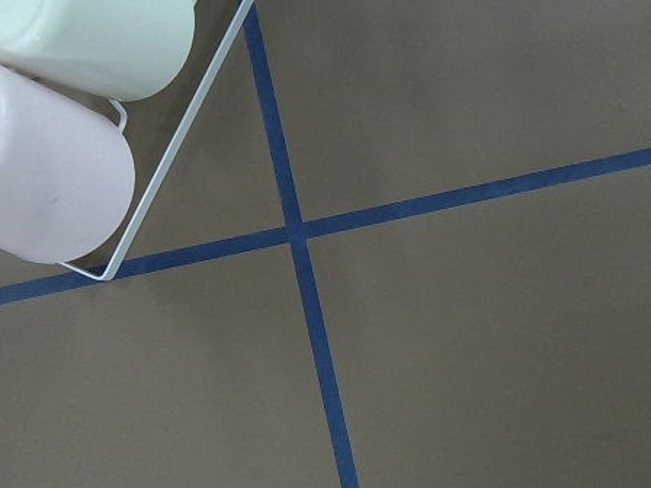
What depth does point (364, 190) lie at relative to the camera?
0.40 metres

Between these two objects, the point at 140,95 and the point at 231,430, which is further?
the point at 231,430

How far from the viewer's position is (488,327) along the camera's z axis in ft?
1.26

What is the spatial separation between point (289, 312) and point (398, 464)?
10.6 cm

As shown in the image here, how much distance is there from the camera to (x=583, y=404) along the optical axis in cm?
37.9

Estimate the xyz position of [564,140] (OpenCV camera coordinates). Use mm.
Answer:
(141, -61, 396)

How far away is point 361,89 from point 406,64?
3.1 cm

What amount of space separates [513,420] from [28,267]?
29.1 cm

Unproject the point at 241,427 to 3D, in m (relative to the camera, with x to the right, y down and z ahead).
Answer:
(-0.047, 0.104, 0.382)

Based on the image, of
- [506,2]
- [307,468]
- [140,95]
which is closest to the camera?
[140,95]

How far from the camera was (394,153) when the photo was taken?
0.40m

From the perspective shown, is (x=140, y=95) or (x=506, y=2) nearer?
(x=140, y=95)

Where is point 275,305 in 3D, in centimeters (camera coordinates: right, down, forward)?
(-2.9, 3.6, 38.9)

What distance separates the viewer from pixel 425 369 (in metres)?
0.38

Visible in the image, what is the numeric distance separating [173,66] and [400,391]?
211 mm

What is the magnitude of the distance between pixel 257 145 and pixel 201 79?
0.05 metres

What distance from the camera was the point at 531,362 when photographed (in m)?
0.38

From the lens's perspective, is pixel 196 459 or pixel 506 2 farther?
pixel 506 2

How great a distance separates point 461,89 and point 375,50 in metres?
0.06

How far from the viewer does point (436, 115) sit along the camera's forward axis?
1.309 ft

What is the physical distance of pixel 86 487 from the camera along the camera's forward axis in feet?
1.25

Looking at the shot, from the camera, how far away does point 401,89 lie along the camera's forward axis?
1.316 feet

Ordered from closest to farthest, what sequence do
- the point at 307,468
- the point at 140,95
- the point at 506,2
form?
the point at 140,95 < the point at 307,468 < the point at 506,2
